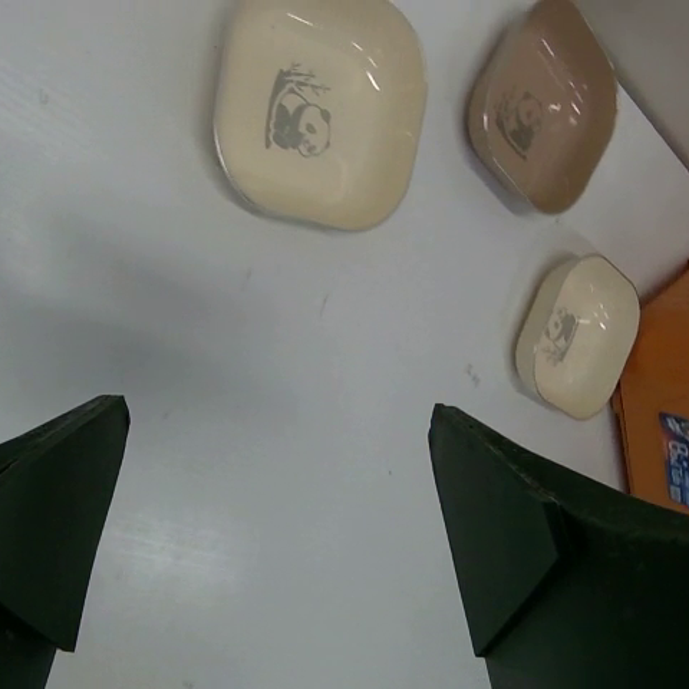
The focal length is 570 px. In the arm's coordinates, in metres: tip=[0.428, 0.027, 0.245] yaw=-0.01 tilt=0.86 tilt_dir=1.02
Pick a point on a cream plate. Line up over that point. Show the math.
Cream plate: at (320, 89)
Going straight down, the gripper lands at: (102, 323)
Offset right in the picture ≈ 0.146 m
Offset up in the picture ≈ 0.148 m
Picture right, in the arm's axes = (cos(yaw), sin(yaw)) = (cos(-0.01), sin(-0.01)) = (1.000, -0.010)
Picture up, in the arm's axes = (-sin(yaw), cos(yaw)) = (0.010, 1.000)
Move = offset right * picture right + offset up * picture up = 0.146 * (1.000, -0.010) + 0.148 * (0.010, 1.000) = (0.147, 0.147) m
Goal = tip + move = (0.428, 0.027) + (0.147, 0.147) = (0.575, 0.174) m
Distance to move = sqrt(0.147^2 + 0.147^2) = 0.208 m
Lined up already (within 0.02 m)? 0.208 >= 0.02, so no
